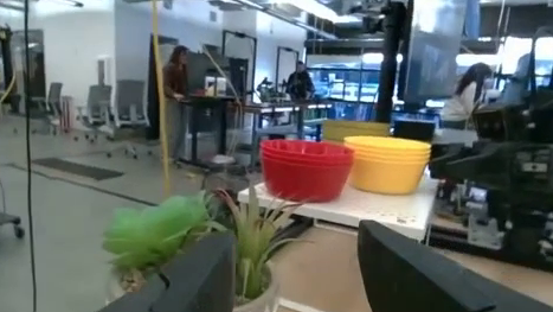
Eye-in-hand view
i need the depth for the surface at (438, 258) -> 8.1 cm.
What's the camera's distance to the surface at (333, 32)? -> 537.1 cm.
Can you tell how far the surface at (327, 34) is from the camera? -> 533.5 cm.
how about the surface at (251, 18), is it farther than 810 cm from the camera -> No.
